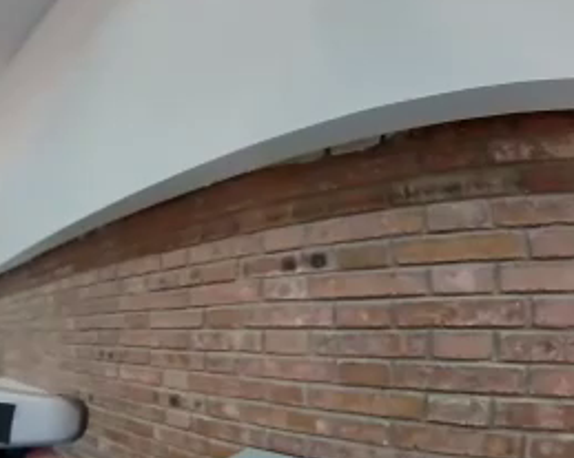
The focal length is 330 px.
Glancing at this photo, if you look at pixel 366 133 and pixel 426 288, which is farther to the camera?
pixel 366 133

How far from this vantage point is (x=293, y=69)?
2.221 ft

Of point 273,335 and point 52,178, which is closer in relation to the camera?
point 273,335

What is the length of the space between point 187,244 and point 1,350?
6.304ft

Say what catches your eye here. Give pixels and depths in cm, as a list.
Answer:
- brick wall (530,326): 49.2 cm

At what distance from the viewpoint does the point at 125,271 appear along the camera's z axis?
104.2cm

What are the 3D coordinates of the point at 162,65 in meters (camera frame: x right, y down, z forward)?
(-0.326, -0.469, 0.912)

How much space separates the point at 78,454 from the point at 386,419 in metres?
1.322

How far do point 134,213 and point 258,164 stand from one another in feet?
1.740

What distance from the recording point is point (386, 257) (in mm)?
644

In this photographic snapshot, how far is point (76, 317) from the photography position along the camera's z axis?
117.0 cm

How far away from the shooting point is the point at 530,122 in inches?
22.51

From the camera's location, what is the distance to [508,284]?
52.9cm

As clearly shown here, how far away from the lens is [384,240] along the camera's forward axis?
655 millimetres

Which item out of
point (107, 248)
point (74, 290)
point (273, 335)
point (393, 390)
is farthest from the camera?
point (74, 290)

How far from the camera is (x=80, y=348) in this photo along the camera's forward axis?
1.121m

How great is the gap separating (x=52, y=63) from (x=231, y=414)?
186.2 centimetres

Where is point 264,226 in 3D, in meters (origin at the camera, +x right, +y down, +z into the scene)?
(-0.051, -0.006, 0.797)
